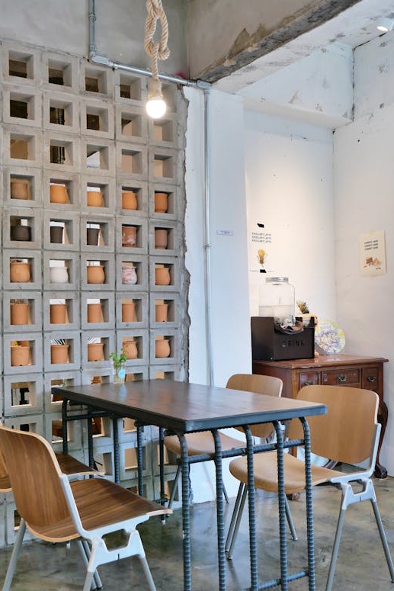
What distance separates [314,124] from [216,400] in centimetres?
329

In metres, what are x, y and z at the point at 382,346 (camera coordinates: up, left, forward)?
(-0.41, -1.47, 4.70)

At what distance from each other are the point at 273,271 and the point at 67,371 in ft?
6.95

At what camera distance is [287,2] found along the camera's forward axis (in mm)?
3173

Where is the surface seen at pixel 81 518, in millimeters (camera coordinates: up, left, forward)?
(-809, 420, 2075)

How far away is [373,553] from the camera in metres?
2.96

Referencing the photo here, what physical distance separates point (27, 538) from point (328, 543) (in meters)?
1.61

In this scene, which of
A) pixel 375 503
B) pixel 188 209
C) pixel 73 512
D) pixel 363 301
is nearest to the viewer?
pixel 73 512

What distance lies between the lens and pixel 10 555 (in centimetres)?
296

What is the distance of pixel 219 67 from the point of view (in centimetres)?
370

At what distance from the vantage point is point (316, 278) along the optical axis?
200 inches

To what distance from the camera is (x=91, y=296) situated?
3450 millimetres

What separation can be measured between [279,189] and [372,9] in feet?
6.33

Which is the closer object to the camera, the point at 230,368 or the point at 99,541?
the point at 99,541

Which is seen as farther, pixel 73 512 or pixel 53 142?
pixel 53 142

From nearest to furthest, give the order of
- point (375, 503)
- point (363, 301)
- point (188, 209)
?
1. point (375, 503)
2. point (188, 209)
3. point (363, 301)

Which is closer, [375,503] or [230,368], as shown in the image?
[375,503]

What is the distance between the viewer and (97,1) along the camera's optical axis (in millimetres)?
3570

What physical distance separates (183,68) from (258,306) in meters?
1.89

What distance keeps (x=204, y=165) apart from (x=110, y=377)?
1563 mm

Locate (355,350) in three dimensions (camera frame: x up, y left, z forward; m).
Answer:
(-0.46, -1.32, 4.94)

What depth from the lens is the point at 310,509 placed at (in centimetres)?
239

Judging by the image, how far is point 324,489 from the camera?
4089mm
